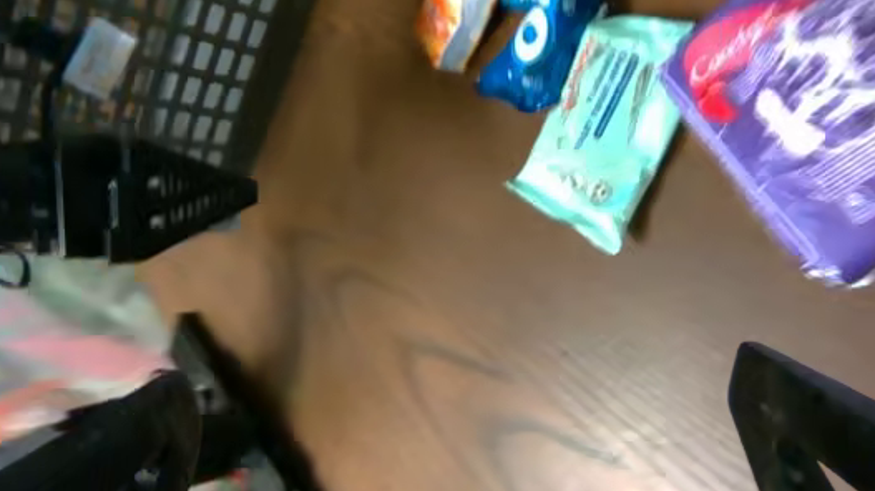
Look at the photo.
**Question:** If something were placed exactly halfway between the purple pack and the mint-green packet at (583,178), would it appear to the right of the purple pack?
**Answer:** no

**Question:** Counting items across the picture from one side, which side, left or right, should you count from for the purple pack to be counted after the mint-green packet at (583,178)?
**Answer:** left

**Question:** If this image were a map with north pointing up, which of the purple pack or the mint-green packet at (583,178) would lie further north?
**Answer:** the purple pack

**Question:** If a horizontal line swept down the image from its top edge, which would it touch first, the purple pack or the mint-green packet at (583,178)?
**Answer:** the purple pack

**Question:** Would the mint-green packet at (583,178) need a longer hook than the purple pack to pull it in to the camera?
**Answer:** yes

**Question:** To focus on the mint-green packet at (583,178) instead of the purple pack, should a photographer set the lens farther or nearer?
**Answer:** farther

